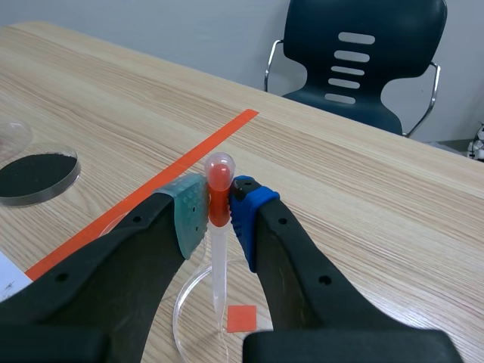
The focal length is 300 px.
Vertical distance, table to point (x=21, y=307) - 16.3 centimetres
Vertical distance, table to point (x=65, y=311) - 16.2 centimetres
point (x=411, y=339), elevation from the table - 17.3 centimetres
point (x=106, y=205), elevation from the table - 0.0 centimetres
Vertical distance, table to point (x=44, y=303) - 16.3 centimetres
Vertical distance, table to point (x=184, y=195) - 14.3 centimetres
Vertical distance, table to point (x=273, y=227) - 15.2 centimetres
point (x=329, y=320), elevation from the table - 16.3 centimetres
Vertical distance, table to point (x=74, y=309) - 16.0 centimetres
